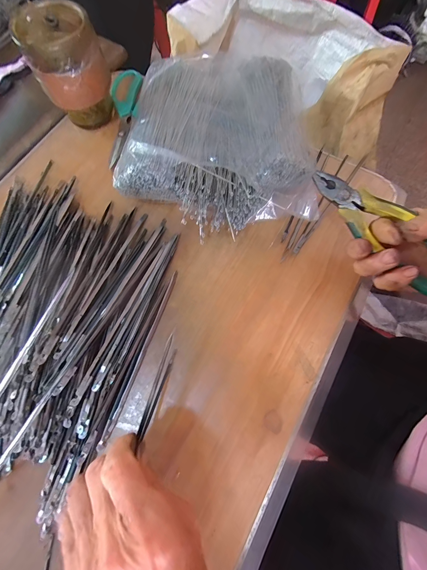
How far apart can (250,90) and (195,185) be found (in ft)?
0.467

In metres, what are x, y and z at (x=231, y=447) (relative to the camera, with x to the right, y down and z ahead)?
(0.018, 0.159, 0.256)

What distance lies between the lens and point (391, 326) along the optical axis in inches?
19.14

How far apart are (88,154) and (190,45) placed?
8.45 inches

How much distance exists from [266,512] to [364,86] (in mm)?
491

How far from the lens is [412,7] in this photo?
1225 mm

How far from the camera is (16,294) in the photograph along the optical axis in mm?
266

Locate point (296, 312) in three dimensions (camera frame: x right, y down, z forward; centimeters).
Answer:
(9.3, 3.1, 28.9)

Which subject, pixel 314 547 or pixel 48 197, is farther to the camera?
pixel 48 197

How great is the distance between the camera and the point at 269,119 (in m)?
0.301

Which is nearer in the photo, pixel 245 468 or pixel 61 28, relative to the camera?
pixel 245 468

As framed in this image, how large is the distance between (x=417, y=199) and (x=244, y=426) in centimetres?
126.4

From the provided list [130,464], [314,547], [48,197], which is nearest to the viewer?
[130,464]

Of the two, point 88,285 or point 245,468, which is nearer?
point 245,468

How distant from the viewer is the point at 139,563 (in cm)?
13.7

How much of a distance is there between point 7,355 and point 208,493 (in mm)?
228

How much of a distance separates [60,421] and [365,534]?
0.324 meters

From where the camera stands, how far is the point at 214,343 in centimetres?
28.3

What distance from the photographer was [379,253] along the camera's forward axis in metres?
0.236

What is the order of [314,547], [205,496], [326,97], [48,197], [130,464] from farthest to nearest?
[326,97] → [48,197] → [314,547] → [205,496] → [130,464]

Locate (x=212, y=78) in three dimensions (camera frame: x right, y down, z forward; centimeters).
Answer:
(-0.2, -26.4, 33.2)

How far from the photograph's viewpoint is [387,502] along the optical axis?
0.263m

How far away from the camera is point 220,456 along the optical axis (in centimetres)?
25.2
